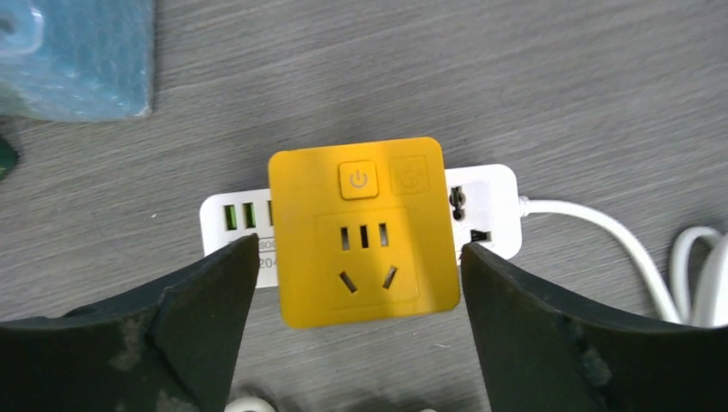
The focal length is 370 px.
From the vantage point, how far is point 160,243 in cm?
21.2

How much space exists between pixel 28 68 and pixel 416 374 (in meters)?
0.237

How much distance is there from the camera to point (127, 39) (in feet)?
0.592

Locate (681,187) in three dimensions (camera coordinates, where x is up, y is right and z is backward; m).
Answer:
(0.012, 0.189, -0.220)

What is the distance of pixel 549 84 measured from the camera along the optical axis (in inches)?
8.52

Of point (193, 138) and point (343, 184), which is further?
point (193, 138)

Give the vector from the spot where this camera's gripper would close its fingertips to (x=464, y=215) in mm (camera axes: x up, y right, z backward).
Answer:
(13, 52, -36)

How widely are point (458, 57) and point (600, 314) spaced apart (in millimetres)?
176

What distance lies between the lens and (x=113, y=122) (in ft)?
0.689

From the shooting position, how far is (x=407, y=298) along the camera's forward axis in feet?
0.380

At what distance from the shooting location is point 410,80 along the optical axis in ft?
0.702

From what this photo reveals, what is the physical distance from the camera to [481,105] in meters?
0.215

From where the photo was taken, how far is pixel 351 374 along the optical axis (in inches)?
8.55

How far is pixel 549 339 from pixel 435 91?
0.166m

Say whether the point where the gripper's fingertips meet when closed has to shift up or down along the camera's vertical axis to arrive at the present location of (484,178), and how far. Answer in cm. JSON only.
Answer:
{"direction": "up", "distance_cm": 3.1}

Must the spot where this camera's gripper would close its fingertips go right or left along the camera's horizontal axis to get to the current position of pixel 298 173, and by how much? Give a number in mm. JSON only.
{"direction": "left", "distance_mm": 18}

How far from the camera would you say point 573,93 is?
0.217 m

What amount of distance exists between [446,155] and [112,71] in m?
0.176

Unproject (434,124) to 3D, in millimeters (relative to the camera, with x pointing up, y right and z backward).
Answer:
(48, 40, -215)

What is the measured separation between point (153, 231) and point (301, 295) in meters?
0.140

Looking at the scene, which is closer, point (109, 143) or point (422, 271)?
point (422, 271)

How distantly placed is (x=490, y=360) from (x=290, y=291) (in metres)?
0.066

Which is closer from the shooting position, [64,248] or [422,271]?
[422,271]

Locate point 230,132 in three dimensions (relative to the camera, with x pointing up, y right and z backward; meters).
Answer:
(0.043, -0.078, -0.212)

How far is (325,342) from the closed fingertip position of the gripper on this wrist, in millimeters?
93
